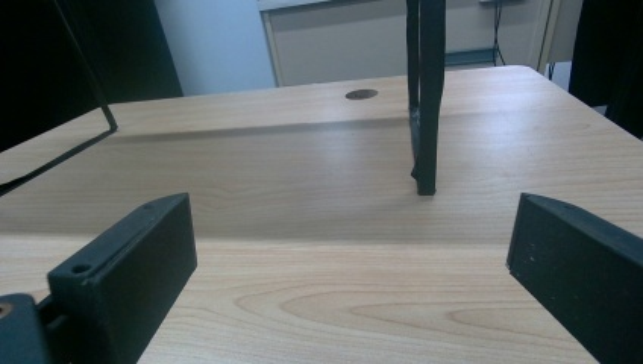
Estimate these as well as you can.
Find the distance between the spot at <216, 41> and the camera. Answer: The spot at <216, 41> sits about 61 inches away.
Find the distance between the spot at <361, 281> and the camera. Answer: The spot at <361, 281> sits about 8 inches away.
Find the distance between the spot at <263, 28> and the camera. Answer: The spot at <263, 28> sits about 59 inches away.
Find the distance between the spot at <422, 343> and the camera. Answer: The spot at <422, 343> sits about 6 inches away.
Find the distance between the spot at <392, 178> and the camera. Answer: The spot at <392, 178> sits about 11 inches away.
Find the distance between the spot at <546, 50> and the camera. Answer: The spot at <546, 50> sits about 54 inches away.
